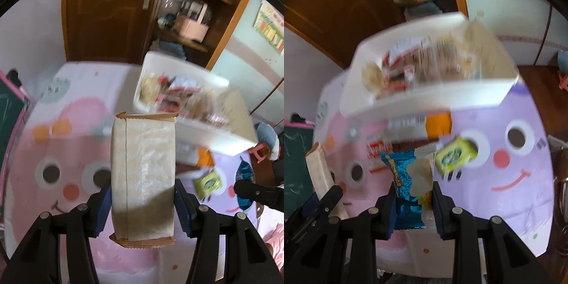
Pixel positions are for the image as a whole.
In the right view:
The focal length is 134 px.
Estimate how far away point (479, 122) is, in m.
0.222
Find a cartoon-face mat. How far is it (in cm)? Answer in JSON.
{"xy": [512, 186], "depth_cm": 18.3}
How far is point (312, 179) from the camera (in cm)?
15.2
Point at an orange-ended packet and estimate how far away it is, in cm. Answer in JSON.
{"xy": [439, 124], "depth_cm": 21.9}
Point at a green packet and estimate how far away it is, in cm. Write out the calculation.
Location: (454, 156)
Opposite edges: (445, 145), (461, 166)
Size in pixels = √((461 − 445)² + (166 − 145)²) = 26 px
Actual size ≈ 4.4 cm
Distance = focal length × actual size ÷ size in pixels = 134 × 4.4 ÷ 26 = 22.7 cm
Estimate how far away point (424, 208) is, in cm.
10.0
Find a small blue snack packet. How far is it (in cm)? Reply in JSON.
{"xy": [408, 177], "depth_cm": 10.0}
